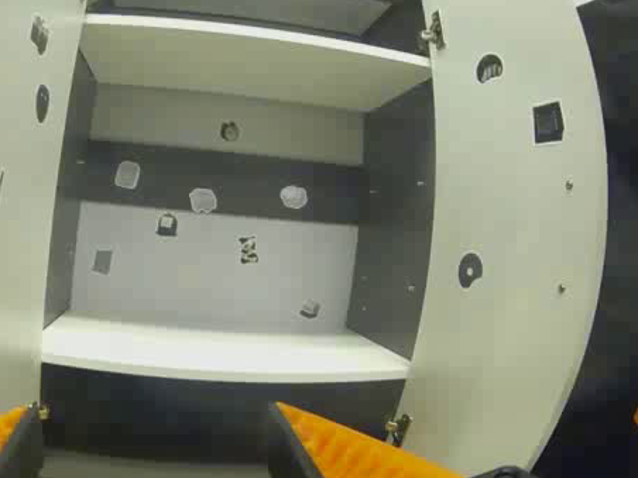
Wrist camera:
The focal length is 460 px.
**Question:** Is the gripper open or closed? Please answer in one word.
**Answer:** Open

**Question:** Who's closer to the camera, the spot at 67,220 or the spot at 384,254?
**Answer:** the spot at 67,220

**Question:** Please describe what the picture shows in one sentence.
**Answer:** The picture shows an open white cabinet with shelves and small grey and dark patches scattered over its back panel and doors, with orange gripper fingers visible at the bottom edge.

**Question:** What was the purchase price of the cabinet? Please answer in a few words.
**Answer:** The photo cannot show that.

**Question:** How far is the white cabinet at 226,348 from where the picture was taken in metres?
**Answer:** 0.591 metres

